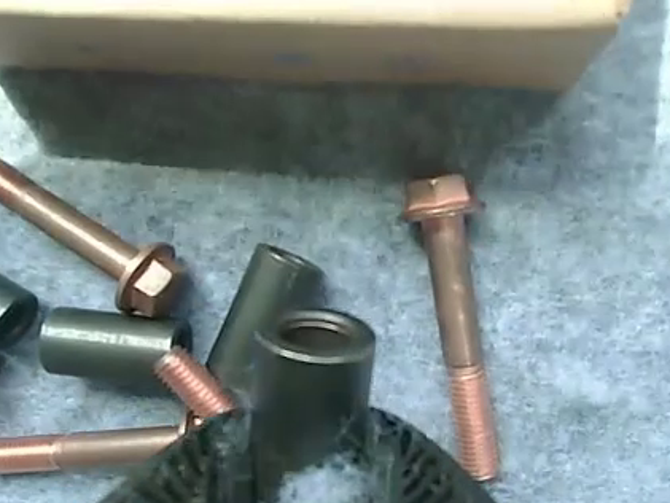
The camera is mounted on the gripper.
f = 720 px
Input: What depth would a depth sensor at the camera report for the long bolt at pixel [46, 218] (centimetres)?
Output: Maybe 18.6 centimetres.
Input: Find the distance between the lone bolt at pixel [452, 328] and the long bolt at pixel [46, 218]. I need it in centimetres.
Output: Straight line: 10.7 centimetres.
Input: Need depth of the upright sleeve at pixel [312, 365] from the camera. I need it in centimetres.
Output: Looks like 10.1 centimetres.
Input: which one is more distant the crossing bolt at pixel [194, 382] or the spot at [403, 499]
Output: That's the crossing bolt at pixel [194, 382].
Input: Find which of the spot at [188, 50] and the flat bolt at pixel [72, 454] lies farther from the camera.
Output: the flat bolt at pixel [72, 454]
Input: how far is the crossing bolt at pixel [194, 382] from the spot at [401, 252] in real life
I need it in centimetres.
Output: It's about 6.1 centimetres.
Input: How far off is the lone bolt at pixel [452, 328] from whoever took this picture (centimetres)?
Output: It's roughly 17.2 centimetres from the lens.
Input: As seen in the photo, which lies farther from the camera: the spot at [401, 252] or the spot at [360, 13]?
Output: That would be the spot at [401, 252].
